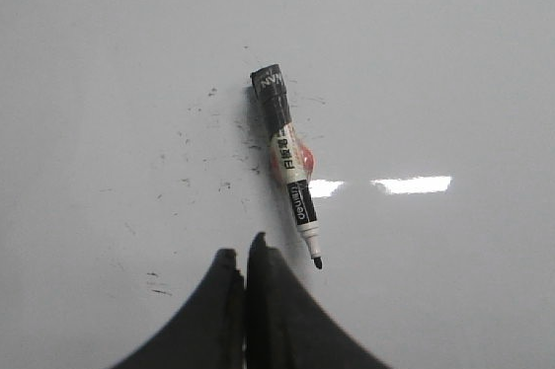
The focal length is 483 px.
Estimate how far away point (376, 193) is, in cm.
34.5
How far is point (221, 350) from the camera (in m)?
0.074
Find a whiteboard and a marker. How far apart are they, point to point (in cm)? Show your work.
Whiteboard: pixel (53, 105), depth ≈ 35.4 cm
Marker: pixel (289, 179), depth ≈ 31.9 cm
Difference in the image plane ≈ 17.7 cm
Depth difference = 35.4 - 31.9 = 3.5 cm
Distance = √(difference in the image plane² + depth difference²) = √(17.7² + 3.5²) = 18.0 cm
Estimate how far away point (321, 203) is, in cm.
34.5
